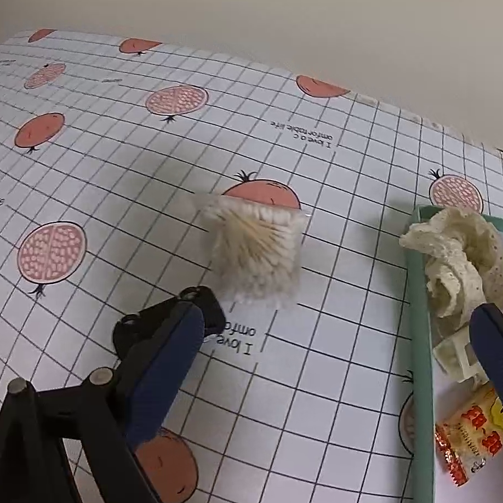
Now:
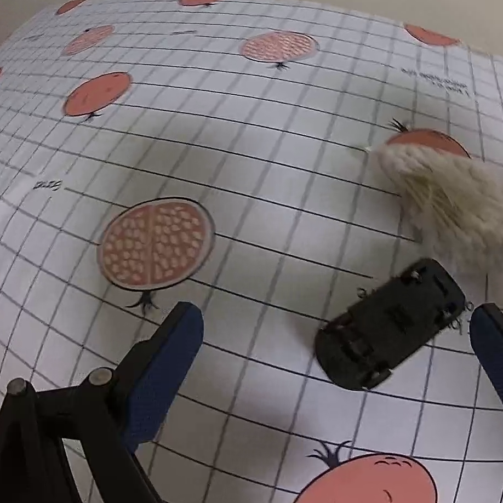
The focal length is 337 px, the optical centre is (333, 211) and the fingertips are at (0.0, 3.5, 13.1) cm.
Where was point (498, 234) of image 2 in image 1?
[272, 276]
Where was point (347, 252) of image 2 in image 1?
[164, 275]
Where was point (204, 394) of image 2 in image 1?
[59, 356]
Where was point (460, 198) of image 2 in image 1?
[248, 244]
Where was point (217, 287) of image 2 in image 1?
[79, 288]
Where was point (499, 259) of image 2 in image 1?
[277, 297]
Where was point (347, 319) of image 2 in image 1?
[134, 318]
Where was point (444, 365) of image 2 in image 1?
[217, 373]
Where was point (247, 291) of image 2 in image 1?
[96, 293]
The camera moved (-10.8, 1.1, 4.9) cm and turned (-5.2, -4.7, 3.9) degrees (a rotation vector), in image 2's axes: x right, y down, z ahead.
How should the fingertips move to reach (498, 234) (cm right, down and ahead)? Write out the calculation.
Same point in image 1: (272, 276)
Lens distortion: too large to triangulate
Depth by eye ≈ 16.5 cm
Right of the camera ≈ 8.8 cm
Down from the camera ≈ 1.2 cm
From the fingertips = (right, down, depth) - fingertips = (8.8, 1.2, 16.5) - (0.0, 3.5, 13.1) = (8.8, -2.3, 3.4) cm
Between the fingers? no
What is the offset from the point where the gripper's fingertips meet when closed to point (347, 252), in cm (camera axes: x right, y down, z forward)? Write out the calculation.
Same point in image 1: (164, 275)
Lens distortion: too large to triangulate
Depth by eye ≈ 18.2 cm
Right of the camera = (x - centre x) × depth / focal length = (347 - 333) × 18.2 / 337 = 0.8 cm
Down from the camera = (y - centre y) × depth / focal length = (252 - 211) × 18.2 / 337 = 2.2 cm
From the fingertips = (right, down, depth) - fingertips = (0.8, 2.2, 18.2) - (0.0, 3.5, 13.1) = (0.8, -1.3, 5.1) cm
Between the fingers? no
